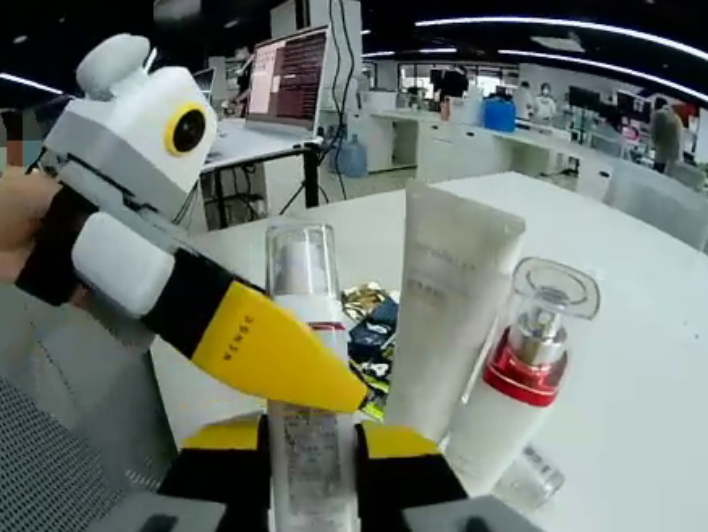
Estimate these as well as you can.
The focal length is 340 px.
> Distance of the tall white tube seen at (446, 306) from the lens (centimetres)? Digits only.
14.4
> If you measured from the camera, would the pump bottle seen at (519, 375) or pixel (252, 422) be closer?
pixel (252, 422)
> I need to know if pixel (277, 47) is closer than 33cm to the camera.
No
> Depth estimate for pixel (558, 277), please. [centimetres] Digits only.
11.9
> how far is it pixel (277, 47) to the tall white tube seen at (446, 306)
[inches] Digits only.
30.7
